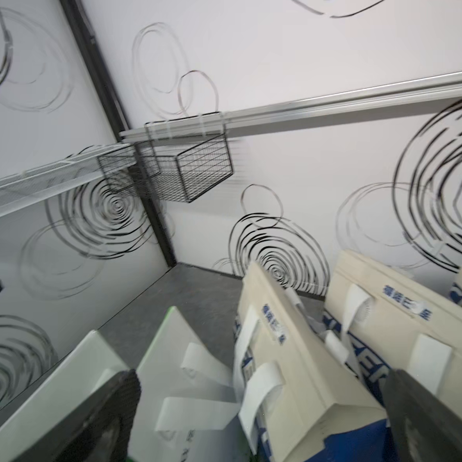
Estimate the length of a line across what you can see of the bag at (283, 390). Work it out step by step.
Physical size: about 10.6 cm
Edge pixels: (242, 426), (329, 353)
Size in the image = sqrt((329 - 242)^2 + (426 - 353)^2) = 114 px
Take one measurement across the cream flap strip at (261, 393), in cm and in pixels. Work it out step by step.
Physical size: about 7.1 cm
Edge pixels: (245, 434), (274, 361)
Size in the image = sqrt((274 - 245)^2 + (434 - 361)^2) = 79 px
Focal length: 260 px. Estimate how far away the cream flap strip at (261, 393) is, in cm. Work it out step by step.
Depth = focal length * physical size / size in the image = 260 * 7.1 / 79 = 23.4 cm
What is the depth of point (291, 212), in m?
0.64
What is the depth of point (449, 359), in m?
0.23
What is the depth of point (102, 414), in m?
0.07
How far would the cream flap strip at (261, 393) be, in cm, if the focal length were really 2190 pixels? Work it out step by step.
Depth = focal length * physical size / size in the image = 2190 * 7.1 / 79 = 196.8 cm
